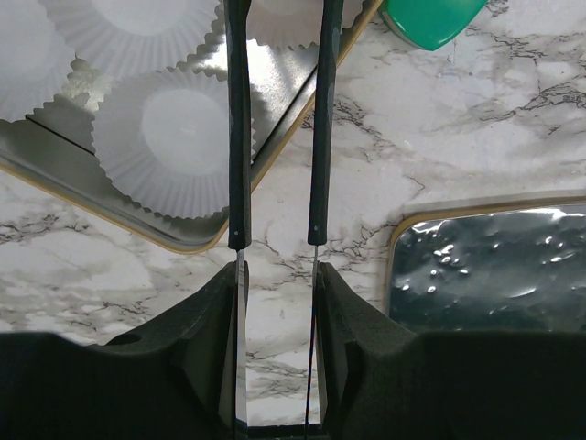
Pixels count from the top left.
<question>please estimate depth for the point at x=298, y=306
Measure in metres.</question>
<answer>0.276 m</answer>
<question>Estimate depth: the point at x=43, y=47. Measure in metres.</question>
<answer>0.182 m</answer>
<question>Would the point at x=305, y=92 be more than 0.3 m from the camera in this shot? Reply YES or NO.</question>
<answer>NO</answer>
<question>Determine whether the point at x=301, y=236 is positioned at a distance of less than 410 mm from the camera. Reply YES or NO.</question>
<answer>YES</answer>
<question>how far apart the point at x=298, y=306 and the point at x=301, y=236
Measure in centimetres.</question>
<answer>6.2 cm</answer>
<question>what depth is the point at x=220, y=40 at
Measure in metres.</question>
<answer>0.185 m</answer>
